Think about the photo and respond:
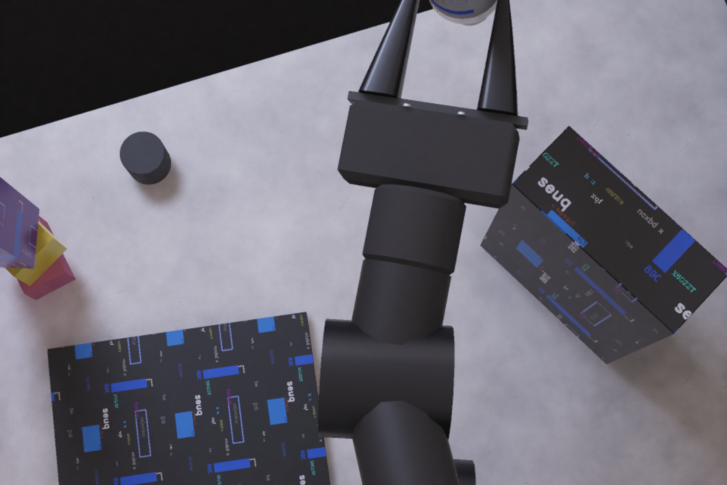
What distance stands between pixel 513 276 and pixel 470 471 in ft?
0.681

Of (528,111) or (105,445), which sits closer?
(105,445)

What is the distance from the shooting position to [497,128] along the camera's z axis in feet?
2.155

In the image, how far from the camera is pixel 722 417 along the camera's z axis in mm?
937

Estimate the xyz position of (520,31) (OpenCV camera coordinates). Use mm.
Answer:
(145, -194, 1010)

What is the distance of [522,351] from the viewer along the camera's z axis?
94.9 centimetres

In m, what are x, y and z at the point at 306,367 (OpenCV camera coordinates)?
(-0.049, 0.107, 0.932)

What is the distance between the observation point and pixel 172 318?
95.5 cm

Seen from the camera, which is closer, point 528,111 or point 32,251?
point 32,251

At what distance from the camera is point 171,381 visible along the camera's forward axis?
3.051 feet

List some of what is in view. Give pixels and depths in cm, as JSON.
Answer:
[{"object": "cylinder", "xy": [145, 158], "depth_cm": 94.9}]

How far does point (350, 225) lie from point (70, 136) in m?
0.266

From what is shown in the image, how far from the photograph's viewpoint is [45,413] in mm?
938

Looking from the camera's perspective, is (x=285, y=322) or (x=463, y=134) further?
(x=285, y=322)

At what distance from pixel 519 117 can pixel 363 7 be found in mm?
985

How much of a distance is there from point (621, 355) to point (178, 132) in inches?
17.09

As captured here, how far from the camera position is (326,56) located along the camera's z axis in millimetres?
1005

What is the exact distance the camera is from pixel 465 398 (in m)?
0.940
